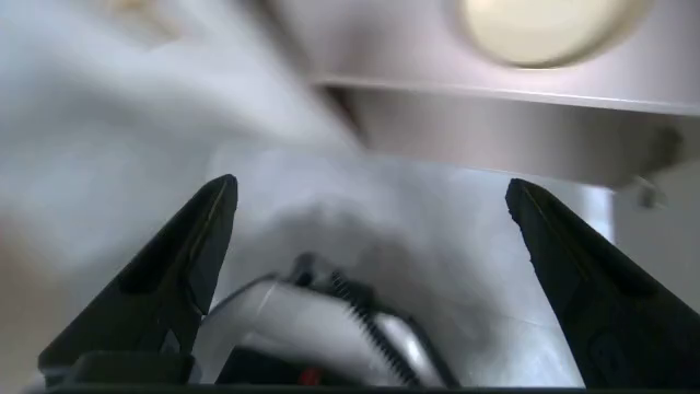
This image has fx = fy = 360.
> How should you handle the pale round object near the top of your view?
Approach it slowly and grip it gently by its edge, in case it is fragile or could slide.
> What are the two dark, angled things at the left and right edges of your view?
My gripper's fingers.
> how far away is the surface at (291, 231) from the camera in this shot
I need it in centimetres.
79.0 cm.
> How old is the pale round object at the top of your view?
I can't tell its age from a photo.
